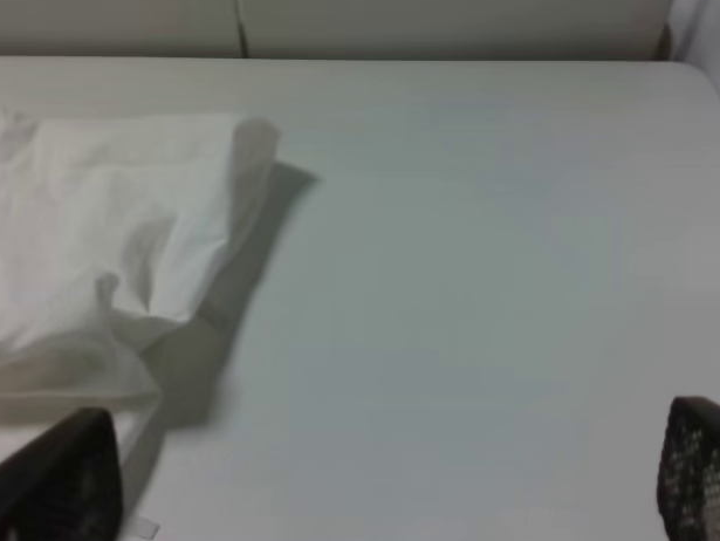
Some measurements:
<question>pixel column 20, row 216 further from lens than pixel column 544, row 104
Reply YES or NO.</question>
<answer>NO</answer>
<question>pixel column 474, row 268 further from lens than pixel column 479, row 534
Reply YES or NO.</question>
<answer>YES</answer>
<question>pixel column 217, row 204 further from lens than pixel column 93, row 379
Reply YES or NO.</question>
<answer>YES</answer>
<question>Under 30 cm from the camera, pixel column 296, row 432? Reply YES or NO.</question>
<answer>NO</answer>
